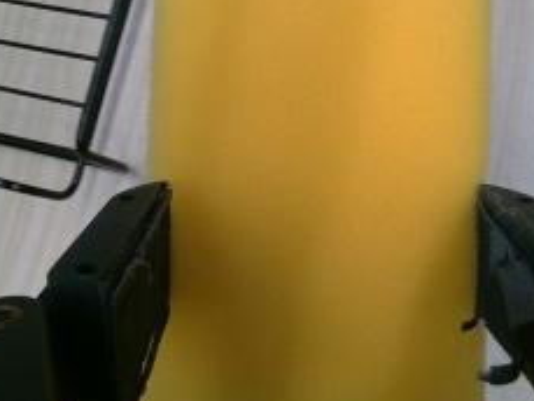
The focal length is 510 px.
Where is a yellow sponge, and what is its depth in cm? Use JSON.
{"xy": [320, 82], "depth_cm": 9.7}
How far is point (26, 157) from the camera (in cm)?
22.6
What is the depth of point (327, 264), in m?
0.095
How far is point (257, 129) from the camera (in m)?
0.097
